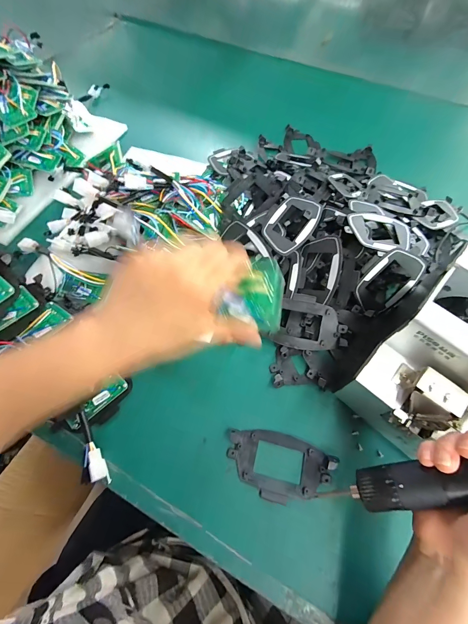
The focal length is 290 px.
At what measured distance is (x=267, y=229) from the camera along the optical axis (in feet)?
1.357

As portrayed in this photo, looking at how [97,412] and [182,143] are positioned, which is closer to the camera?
[97,412]

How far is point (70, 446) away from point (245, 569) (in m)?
0.234

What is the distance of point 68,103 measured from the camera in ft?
1.885

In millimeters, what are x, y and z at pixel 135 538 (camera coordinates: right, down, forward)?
(-151, 346, 445)

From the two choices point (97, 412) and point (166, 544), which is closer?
point (97, 412)

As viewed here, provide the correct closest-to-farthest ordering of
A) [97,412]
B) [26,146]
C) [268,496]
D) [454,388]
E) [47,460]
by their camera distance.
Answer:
[454,388], [268,496], [97,412], [26,146], [47,460]

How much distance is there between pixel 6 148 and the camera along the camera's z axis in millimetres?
487

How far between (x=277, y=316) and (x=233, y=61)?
862mm

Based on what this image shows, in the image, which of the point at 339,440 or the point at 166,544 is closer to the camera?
the point at 339,440

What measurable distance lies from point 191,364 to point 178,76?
76.3 cm

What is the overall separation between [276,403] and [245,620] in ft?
0.905

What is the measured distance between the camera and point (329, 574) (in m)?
0.293

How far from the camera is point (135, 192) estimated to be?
44.7 cm

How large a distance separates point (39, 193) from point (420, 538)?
69.6cm

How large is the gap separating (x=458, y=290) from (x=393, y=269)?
0.380ft

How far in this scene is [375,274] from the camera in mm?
398

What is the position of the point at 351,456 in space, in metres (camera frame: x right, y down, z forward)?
(0.136, 0.167, 0.337)

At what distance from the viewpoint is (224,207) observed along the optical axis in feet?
1.484

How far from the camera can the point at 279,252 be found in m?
0.403

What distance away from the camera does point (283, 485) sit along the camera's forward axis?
32.4 centimetres

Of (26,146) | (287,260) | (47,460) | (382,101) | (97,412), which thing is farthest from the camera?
(382,101)

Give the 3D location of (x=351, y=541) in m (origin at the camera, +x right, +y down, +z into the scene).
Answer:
(0.123, 0.241, 0.307)
